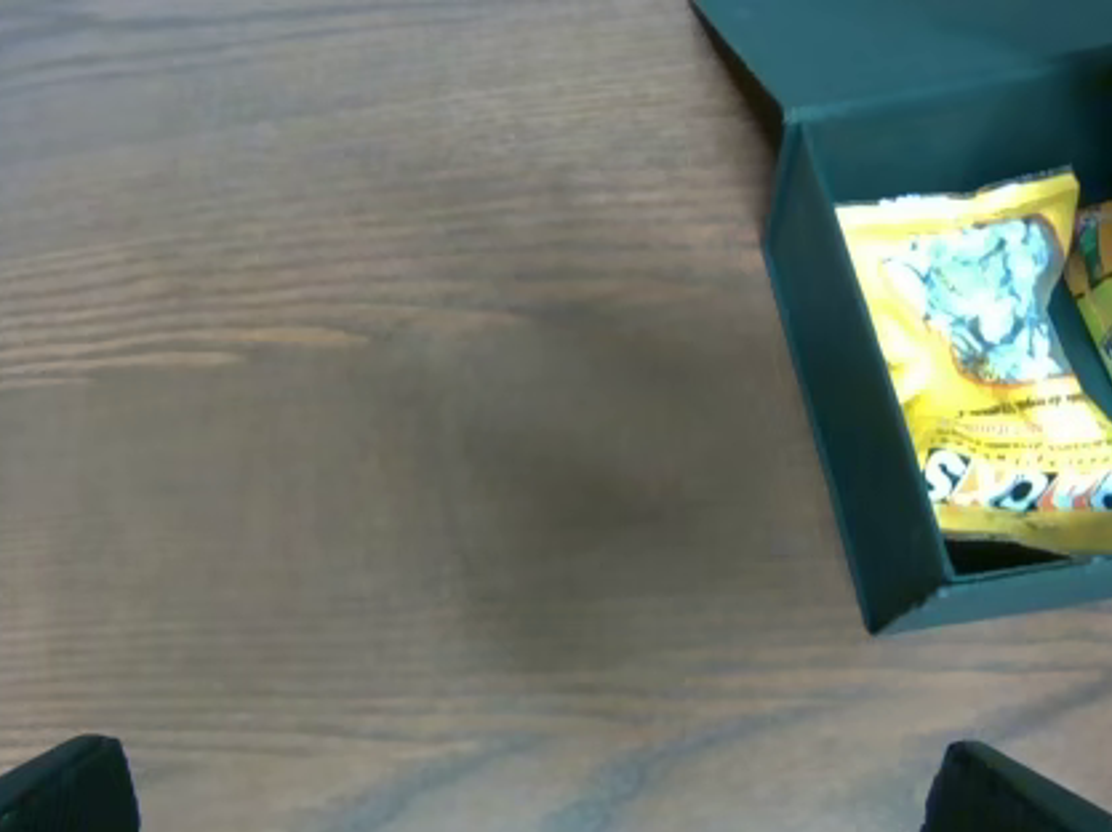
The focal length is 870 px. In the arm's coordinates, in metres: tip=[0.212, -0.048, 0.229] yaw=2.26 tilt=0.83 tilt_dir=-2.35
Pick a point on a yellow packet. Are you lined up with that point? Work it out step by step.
Yellow packet: at (1038, 481)
Going straight down, the gripper lands at: (588, 807)
Gap right in the picture ≈ 0.162 m
Gap up in the picture ≈ 0.109 m
Picture right, in the arm's axes = (cos(yaw), sin(yaw)) = (cos(2.26), sin(2.26)) = (-0.636, 0.772)
Picture up, in the arm's axes = (-sin(yaw), cos(yaw)) = (-0.772, -0.636)
Move = gap right * picture right + gap up * picture up = 0.162 * (-0.636, 0.772) + 0.109 * (-0.772, -0.636) = (-0.187, 0.056) m
Target = tip + move = (0.212, -0.048) + (-0.187, 0.056) = (0.025, 0.008) m
Length of the move = sqrt((-0.187)^2 + 0.056^2) = 0.195 m
Lined up (within 0.02 m)? 0.195 >= 0.02, so no
